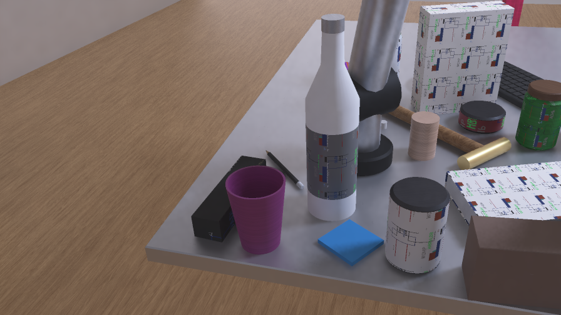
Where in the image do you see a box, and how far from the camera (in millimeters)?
[459,54], 982 millimeters

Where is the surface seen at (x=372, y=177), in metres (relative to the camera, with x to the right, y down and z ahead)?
(0.157, 0.034, 0.860)

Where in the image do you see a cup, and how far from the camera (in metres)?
(259, 211), 0.656 metres

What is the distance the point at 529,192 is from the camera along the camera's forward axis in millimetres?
748

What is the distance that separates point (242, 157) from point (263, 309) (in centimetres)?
101.4

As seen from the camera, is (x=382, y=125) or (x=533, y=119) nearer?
(x=533, y=119)

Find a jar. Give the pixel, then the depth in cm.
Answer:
(540,115), 87.0 cm

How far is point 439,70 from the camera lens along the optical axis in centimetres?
99.6

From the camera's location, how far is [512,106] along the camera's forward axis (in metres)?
1.06

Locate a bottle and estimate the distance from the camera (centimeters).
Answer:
(332,129), 68.1 centimeters

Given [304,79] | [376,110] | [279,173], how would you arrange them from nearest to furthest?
[279,173], [376,110], [304,79]

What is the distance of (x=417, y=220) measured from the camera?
24.06 inches

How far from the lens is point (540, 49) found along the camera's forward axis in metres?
1.34

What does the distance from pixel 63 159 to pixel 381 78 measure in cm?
230.9

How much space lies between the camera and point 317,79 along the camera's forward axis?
0.67m

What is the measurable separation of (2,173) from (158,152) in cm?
79.1

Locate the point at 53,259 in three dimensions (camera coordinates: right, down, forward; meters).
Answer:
(-0.904, 0.408, 1.997)

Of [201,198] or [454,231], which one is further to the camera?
[201,198]

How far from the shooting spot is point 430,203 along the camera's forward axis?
61.0 cm

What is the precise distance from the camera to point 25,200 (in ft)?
7.75

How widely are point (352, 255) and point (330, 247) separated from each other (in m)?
0.04
